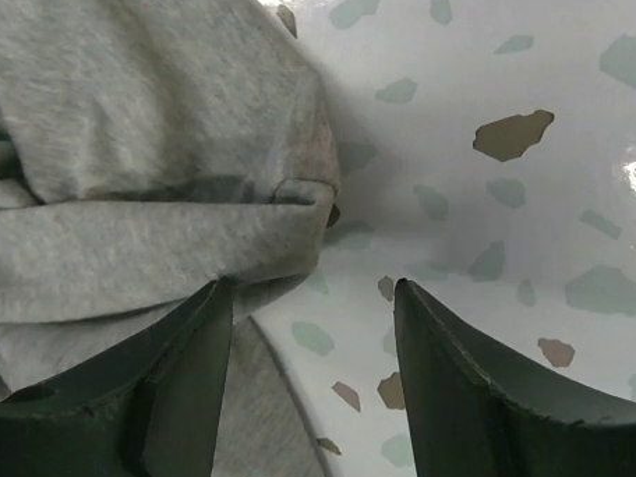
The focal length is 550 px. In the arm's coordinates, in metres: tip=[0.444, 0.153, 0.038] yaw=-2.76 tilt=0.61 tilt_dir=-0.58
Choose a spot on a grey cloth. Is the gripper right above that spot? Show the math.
Grey cloth: pixel (96, 140)
Where the gripper would land: (340, 257)
Offset right in the picture ~ -0.068 m
Offset up in the picture ~ 0.036 m
Picture right, in the arm's axes = (cos(yaw), sin(yaw)) = (cos(-2.76), sin(-2.76)) = (-0.928, -0.372)
Picture up, in the arm's axes = (-sin(yaw), cos(yaw)) = (0.372, -0.928)
Move = offset right * picture right + offset up * picture up = -0.068 * (-0.928, -0.372) + 0.036 * (0.372, -0.928) = (0.076, -0.008) m
New position = tip + move = (0.444, 0.153) + (0.076, -0.008) = (0.520, 0.145) m
Length of the move = sqrt(0.076**2 + (-0.008)**2) = 0.076 m
Lined up (within 0.02 m)? 0.076 >= 0.02, so no
